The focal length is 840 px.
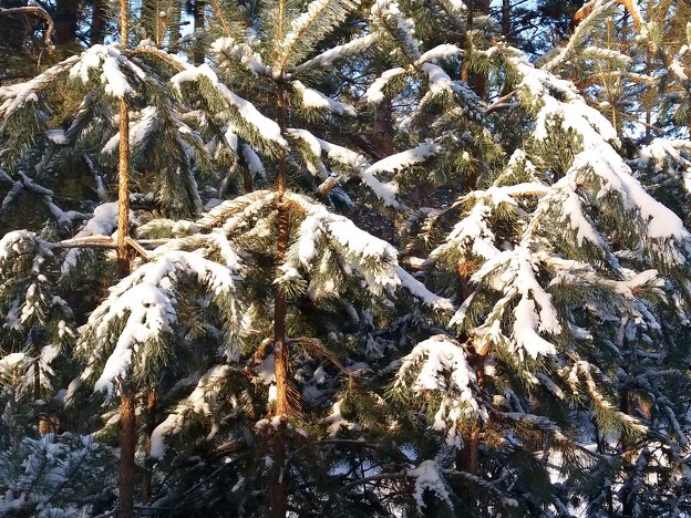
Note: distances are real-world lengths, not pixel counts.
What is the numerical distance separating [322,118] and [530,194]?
1.40 metres

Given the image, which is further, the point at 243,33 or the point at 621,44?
the point at 621,44

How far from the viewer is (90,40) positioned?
11.3m

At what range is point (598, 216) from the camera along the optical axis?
4.85m

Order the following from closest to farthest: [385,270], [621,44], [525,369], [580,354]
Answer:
[385,270]
[525,369]
[580,354]
[621,44]

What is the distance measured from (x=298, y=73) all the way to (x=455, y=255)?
142cm

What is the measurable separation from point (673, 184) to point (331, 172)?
12.0 ft

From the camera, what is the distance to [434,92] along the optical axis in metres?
5.29

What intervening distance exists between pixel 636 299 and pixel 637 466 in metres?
3.12

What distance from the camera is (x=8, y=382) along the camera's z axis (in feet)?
15.4

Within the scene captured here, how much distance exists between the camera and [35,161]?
7.44 metres

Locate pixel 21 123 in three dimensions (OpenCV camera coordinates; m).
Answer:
(-1.46, -0.61, 4.04)

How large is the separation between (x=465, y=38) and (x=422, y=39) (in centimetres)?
35

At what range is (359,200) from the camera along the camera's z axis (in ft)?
19.3

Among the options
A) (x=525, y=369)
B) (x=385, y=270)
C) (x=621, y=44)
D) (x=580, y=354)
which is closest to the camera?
(x=385, y=270)

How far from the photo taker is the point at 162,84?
13.5 ft

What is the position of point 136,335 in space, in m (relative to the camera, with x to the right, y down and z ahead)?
(-0.80, 0.30, 3.37)

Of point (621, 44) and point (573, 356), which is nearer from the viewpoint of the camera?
point (573, 356)

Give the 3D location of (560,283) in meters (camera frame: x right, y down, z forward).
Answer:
(1.21, 0.14, 4.64)

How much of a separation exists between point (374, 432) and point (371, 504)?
581 mm

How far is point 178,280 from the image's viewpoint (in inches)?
154

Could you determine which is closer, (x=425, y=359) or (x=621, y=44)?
(x=425, y=359)

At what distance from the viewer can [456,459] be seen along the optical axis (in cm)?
550
